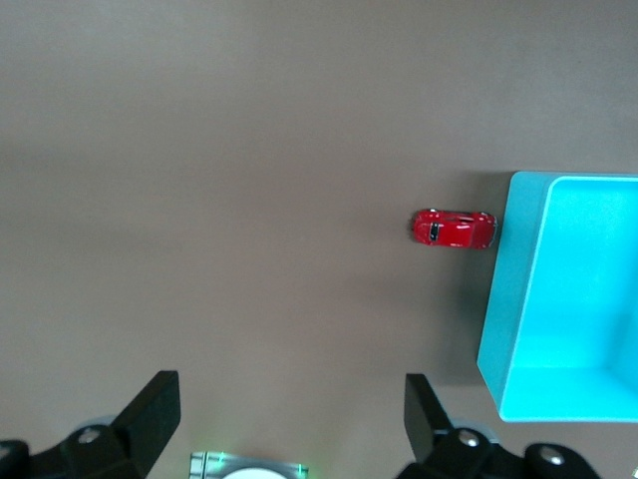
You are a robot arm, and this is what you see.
Set the gripper width for the glossy red toy car located at (435, 229): how wide is it? In cm, please. about 4.5 centimetres
The glossy red toy car located at (435, 229) length? In cm, please. about 10.8 centimetres
Tell me the distance between the glossy red toy car located at (435, 229) and the blue box located at (559, 351). In cm, please. about 30.3 centimetres
Which is more close to camera, the blue box located at (559, 351) or the glossy red toy car located at (435, 229)? the glossy red toy car
